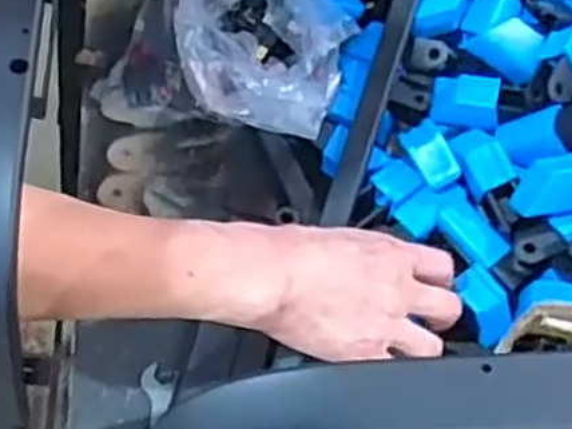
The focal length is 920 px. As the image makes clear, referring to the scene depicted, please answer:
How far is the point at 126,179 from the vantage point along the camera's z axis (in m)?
0.729

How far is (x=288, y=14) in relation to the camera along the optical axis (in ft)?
2.464

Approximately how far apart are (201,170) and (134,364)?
16.8 centimetres

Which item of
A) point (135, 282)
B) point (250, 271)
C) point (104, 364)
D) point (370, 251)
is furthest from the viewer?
point (104, 364)

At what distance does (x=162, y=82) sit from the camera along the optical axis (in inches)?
28.94

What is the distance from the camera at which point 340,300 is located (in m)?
0.561

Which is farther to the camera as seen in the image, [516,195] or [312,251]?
[516,195]

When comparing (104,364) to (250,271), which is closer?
(250,271)

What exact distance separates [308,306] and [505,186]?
0.213 meters

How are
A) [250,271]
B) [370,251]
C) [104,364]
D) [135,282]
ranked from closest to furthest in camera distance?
[135,282]
[250,271]
[370,251]
[104,364]

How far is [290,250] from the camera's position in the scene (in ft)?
1.827

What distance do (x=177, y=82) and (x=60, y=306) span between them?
0.320m

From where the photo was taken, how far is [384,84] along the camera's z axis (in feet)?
2.359

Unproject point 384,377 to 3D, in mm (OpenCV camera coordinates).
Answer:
(34, 56, 320)

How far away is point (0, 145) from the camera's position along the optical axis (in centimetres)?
38.2

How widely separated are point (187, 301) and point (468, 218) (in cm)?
26.6

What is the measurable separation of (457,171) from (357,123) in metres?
0.084

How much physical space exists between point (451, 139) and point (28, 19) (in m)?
0.387

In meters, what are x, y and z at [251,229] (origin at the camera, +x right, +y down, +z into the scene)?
(-0.021, 0.009, 0.549)

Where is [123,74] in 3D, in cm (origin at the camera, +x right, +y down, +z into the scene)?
(-13.5, -11.7, 76.2)

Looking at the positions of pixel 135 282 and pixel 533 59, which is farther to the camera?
pixel 533 59

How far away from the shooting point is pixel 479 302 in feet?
2.169

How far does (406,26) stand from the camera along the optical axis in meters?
0.735
